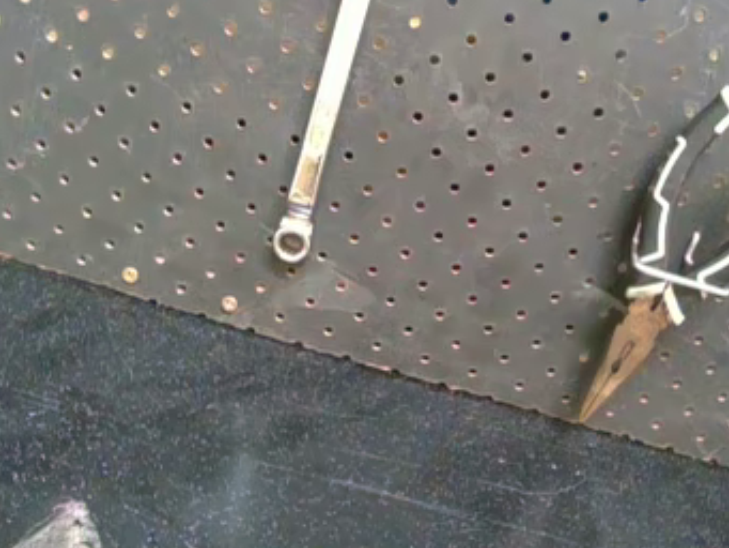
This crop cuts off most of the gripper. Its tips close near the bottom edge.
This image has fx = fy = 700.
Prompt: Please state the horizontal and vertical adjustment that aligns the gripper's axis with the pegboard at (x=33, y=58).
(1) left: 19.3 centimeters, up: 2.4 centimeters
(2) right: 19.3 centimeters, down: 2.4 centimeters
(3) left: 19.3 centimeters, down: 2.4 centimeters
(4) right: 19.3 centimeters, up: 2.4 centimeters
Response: (1)

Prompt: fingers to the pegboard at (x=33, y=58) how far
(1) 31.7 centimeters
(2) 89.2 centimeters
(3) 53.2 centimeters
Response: (1)

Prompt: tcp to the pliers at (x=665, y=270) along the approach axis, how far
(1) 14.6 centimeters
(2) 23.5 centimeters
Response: (2)

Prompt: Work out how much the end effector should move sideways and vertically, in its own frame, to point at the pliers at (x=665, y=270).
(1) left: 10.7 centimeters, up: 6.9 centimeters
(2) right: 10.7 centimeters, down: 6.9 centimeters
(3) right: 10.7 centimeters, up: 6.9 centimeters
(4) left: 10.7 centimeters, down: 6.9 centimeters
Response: (2)

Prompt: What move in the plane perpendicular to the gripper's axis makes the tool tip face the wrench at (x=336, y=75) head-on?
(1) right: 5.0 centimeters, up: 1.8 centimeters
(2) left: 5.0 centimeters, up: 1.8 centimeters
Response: (2)

